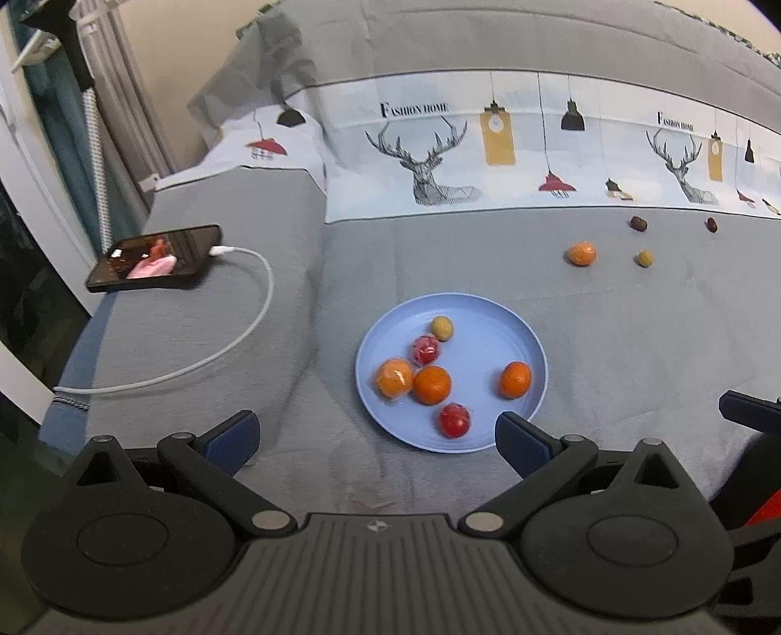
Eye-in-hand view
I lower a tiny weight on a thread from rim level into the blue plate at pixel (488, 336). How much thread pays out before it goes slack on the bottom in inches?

About 0.8 inches.

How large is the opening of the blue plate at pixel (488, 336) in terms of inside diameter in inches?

About 7.2 inches.

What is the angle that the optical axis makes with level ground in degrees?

About 48 degrees.

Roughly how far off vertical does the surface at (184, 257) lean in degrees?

About 85 degrees.

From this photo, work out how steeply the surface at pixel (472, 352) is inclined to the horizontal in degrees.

About 2 degrees.

